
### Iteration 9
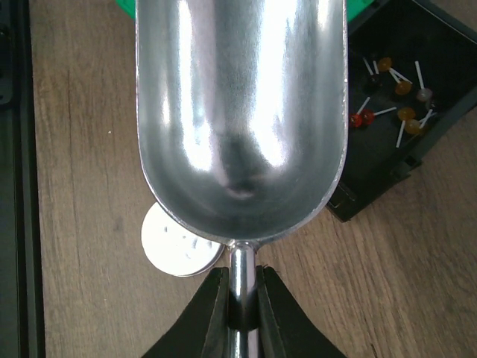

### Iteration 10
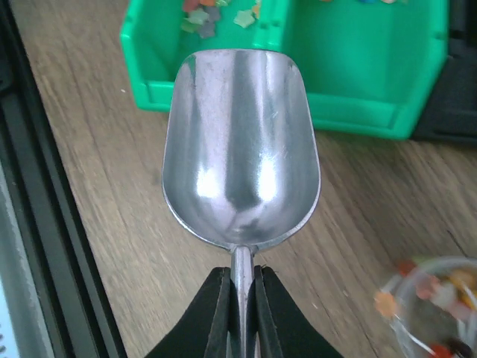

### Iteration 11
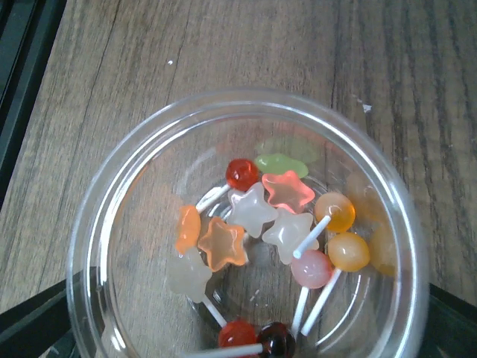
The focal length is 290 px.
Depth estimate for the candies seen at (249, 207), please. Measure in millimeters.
Approx. 119 millimetres
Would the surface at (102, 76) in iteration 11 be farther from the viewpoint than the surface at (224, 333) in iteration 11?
Yep
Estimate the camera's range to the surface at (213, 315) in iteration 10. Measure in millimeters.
Approx. 62 millimetres
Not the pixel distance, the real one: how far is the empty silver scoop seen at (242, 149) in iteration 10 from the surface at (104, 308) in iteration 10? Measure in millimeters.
Approx. 240 millimetres
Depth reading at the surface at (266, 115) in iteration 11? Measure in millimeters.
Approx. 136 millimetres
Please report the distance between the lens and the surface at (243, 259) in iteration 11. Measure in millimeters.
Approx. 115 millimetres
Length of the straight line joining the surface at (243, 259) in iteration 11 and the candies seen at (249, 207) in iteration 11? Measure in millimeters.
Approx. 21 millimetres
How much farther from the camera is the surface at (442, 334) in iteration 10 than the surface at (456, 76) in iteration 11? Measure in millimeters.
98 millimetres
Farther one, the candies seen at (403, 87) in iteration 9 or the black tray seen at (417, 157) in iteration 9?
The candies
